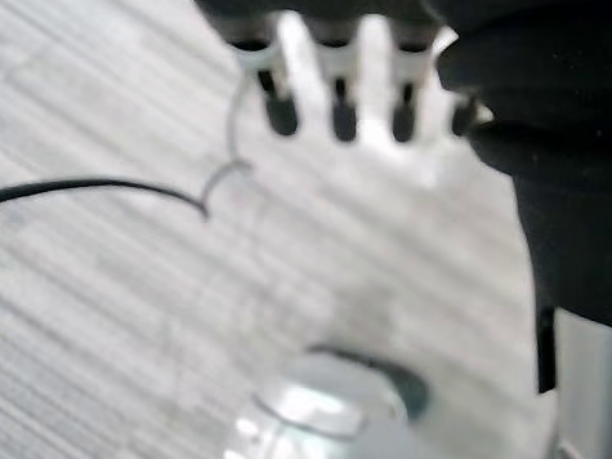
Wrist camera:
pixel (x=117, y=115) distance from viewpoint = 25.0 in.
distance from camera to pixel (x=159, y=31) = 26.4 in.
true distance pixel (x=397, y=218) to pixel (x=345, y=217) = 3.2 in.
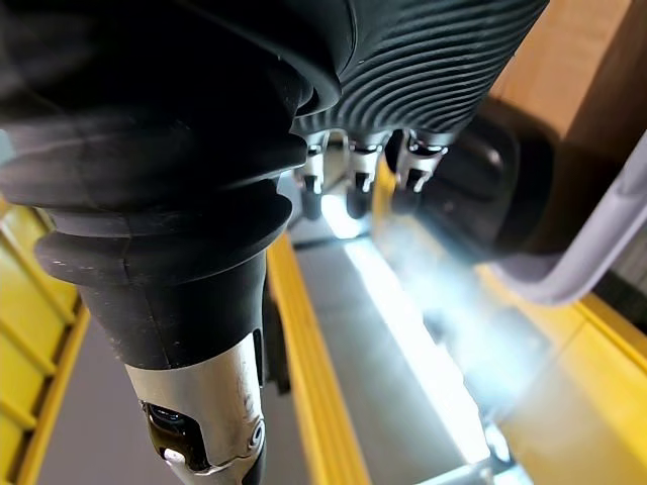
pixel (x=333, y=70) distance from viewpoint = 2.4 in.
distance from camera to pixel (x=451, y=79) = 3.3 in.
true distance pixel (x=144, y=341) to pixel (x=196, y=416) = 1.2 in.
